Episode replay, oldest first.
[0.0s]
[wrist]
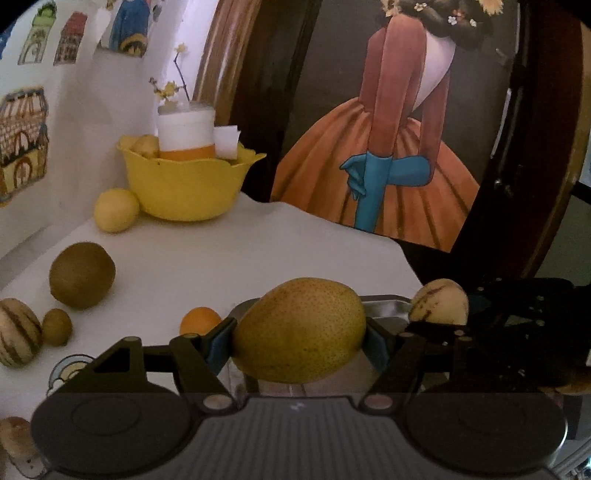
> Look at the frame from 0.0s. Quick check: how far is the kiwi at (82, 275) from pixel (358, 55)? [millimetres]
718 mm
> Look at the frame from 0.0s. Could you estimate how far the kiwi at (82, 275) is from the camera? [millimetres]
171 mm
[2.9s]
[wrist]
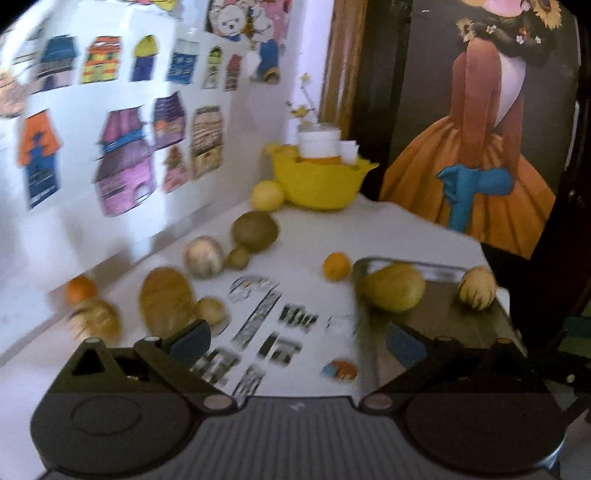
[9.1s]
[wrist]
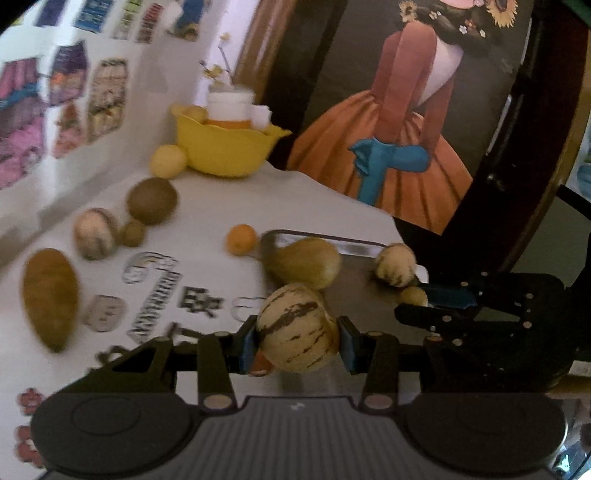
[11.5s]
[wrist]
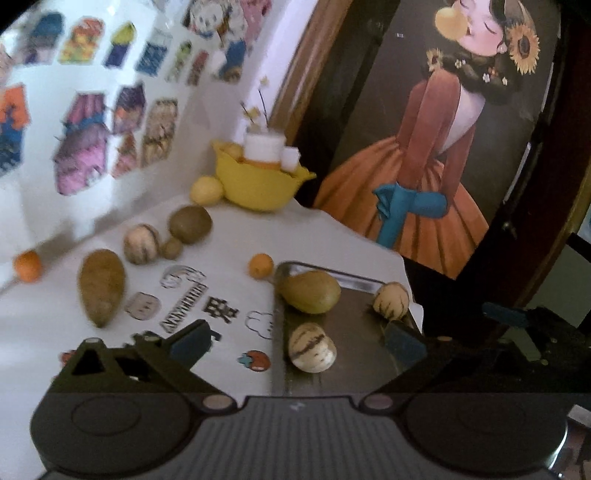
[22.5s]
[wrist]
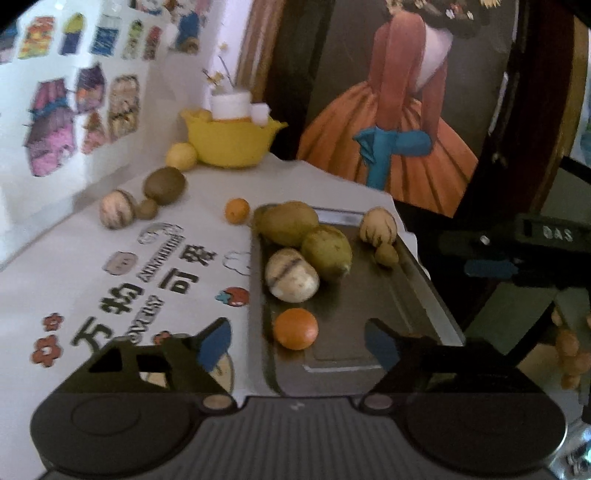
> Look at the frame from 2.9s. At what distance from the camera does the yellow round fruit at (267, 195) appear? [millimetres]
470 mm
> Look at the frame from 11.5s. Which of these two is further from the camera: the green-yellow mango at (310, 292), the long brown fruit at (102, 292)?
the green-yellow mango
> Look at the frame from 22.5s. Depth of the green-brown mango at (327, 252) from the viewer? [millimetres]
267 mm
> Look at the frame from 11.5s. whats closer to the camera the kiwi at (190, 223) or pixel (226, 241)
the kiwi at (190, 223)
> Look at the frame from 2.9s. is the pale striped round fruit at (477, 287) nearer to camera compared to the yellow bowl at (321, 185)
yep
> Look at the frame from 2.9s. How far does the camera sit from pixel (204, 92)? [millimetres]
312 mm
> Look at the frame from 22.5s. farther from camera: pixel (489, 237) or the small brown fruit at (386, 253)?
the small brown fruit at (386, 253)
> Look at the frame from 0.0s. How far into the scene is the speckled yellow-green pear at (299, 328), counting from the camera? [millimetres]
113 mm
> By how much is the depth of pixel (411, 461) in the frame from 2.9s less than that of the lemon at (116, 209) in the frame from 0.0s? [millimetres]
239 mm
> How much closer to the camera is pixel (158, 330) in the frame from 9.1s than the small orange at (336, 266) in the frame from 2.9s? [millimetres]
139 mm
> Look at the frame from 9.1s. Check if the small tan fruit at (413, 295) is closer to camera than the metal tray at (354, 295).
yep
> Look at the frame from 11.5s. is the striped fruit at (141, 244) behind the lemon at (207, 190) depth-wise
nope
